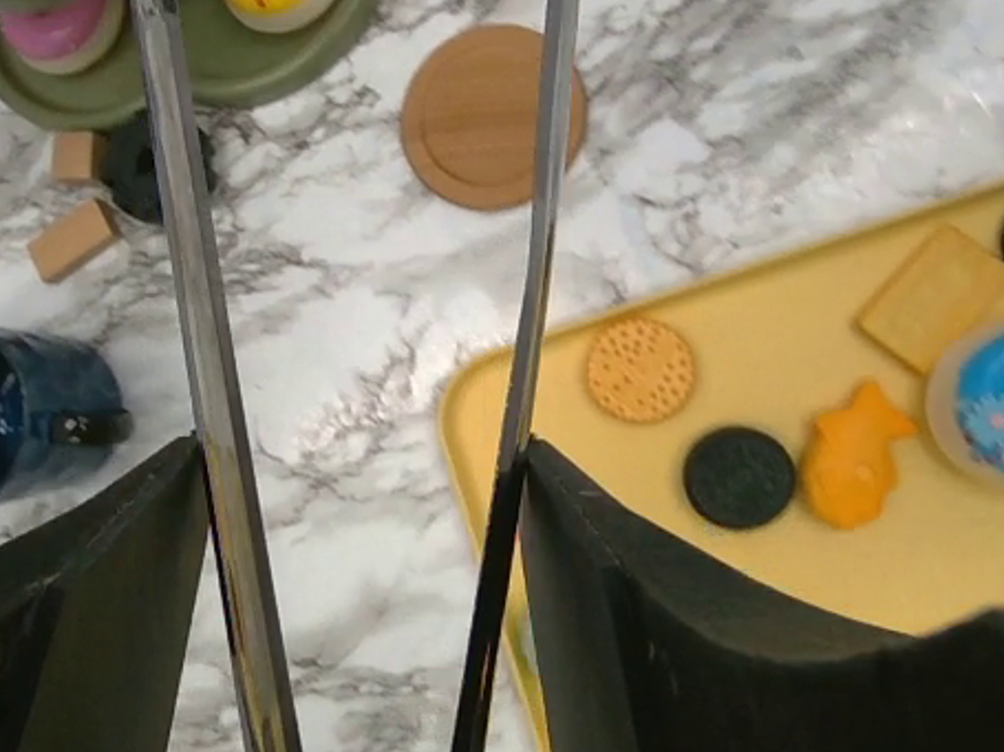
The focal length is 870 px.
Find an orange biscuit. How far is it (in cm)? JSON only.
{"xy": [857, 455], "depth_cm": 35.9}
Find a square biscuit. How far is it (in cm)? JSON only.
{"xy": [934, 294], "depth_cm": 35.8}
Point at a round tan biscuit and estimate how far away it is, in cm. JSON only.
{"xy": [641, 369], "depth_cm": 38.6}
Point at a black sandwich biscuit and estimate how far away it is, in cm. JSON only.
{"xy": [738, 470], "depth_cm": 37.3}
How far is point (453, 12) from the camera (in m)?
0.429
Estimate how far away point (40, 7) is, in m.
0.335
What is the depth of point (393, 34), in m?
0.437
